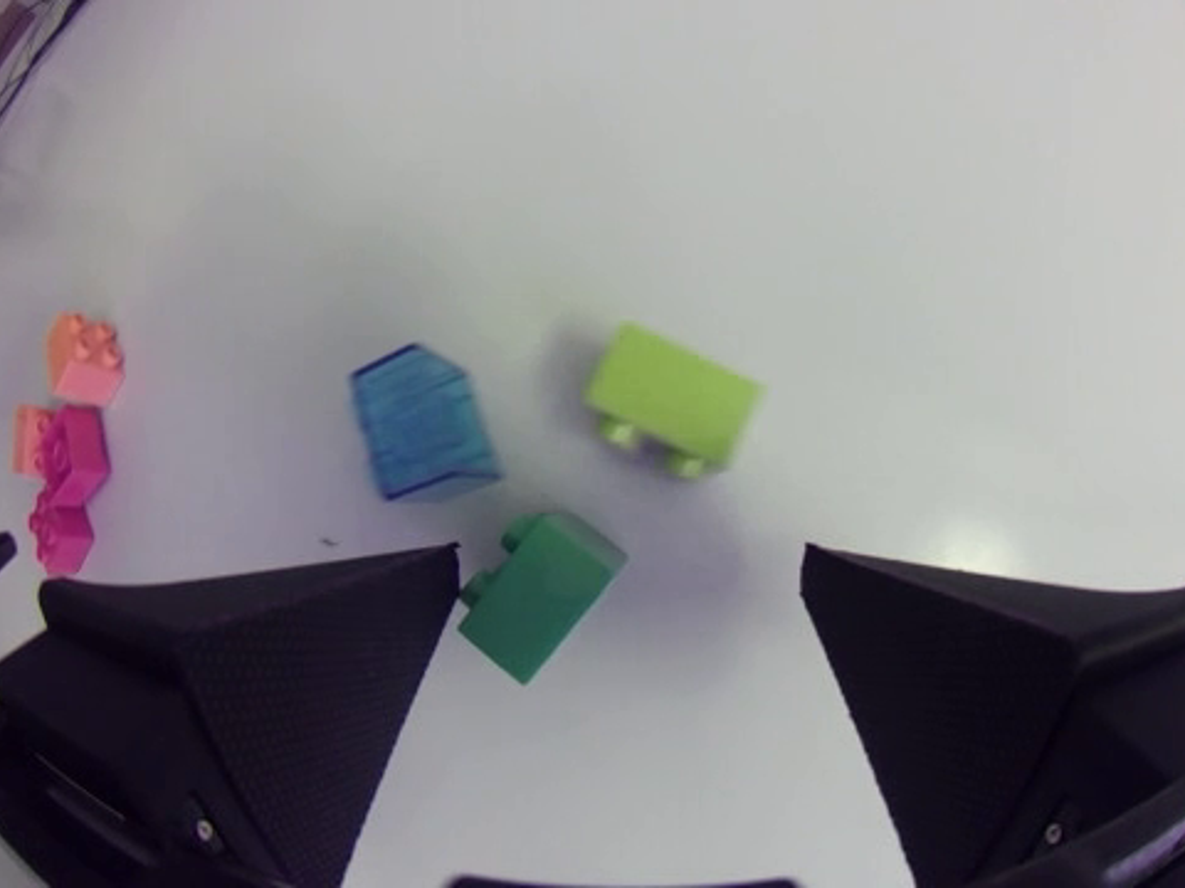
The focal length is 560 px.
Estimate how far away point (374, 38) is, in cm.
17.0
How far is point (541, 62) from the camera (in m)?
0.161
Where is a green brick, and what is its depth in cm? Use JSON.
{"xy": [529, 595], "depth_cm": 10.7}
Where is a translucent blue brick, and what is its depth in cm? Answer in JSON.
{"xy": [430, 455], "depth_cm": 11.3}
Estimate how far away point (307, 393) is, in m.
0.150
